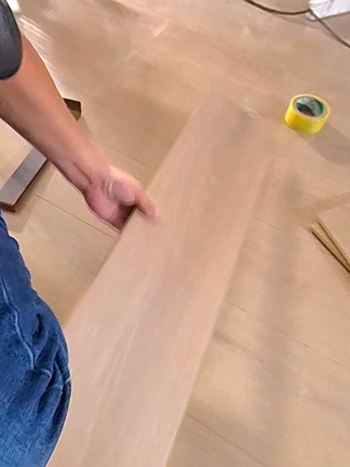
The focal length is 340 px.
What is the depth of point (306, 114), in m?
0.89
